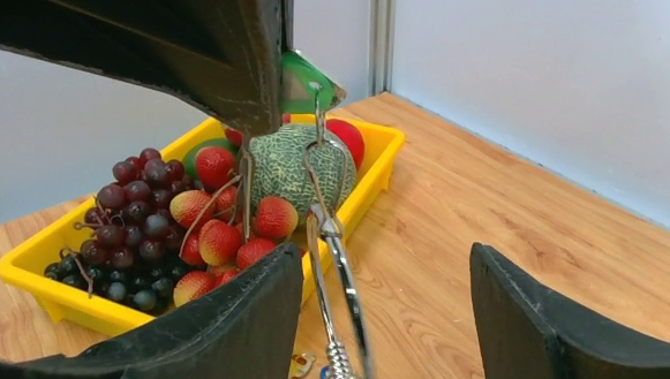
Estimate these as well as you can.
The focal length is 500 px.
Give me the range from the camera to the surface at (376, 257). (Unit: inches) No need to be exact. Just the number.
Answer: 21
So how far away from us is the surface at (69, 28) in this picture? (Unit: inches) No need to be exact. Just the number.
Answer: 4
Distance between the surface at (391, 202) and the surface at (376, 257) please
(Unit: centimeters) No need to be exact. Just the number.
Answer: 10
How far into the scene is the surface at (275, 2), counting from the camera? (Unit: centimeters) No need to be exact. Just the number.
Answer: 10
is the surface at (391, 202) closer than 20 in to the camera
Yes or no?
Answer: no
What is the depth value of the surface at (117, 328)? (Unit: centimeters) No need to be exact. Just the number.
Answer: 42
